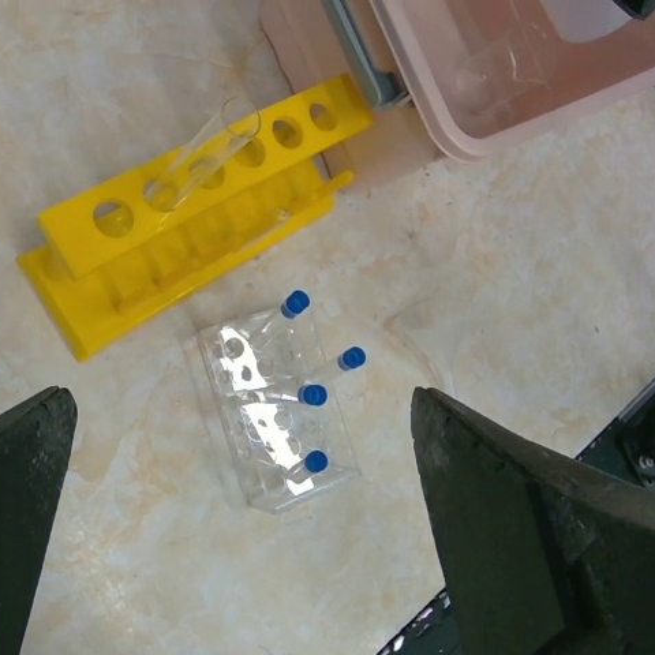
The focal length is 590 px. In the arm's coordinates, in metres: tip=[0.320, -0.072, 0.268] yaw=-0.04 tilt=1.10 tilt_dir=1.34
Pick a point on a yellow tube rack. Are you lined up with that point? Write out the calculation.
Yellow tube rack: at (112, 225)
Spot straight below the gripper: (103, 428)
Offset right in the picture ≈ -0.012 m
Offset up in the picture ≈ 0.106 m
Picture right, in the arm's axes = (cos(yaw), sin(yaw)) = (cos(-0.04), sin(-0.04)) = (0.999, -0.040)
Picture up, in the arm's axes = (-sin(yaw), cos(yaw)) = (0.040, 0.999)
Move = offset right × picture right + offset up × picture up = -0.012 × (0.999, -0.040) + 0.106 × (0.040, 0.999) = (-0.008, 0.106) m
Target = tip + move = (0.320, -0.072) + (-0.008, 0.106) = (0.312, 0.034) m
Distance to move = √((-0.008)² + 0.106²) = 0.106 m
Lined up (within 0.02 m)? 0.106 ≥ 0.02, so no
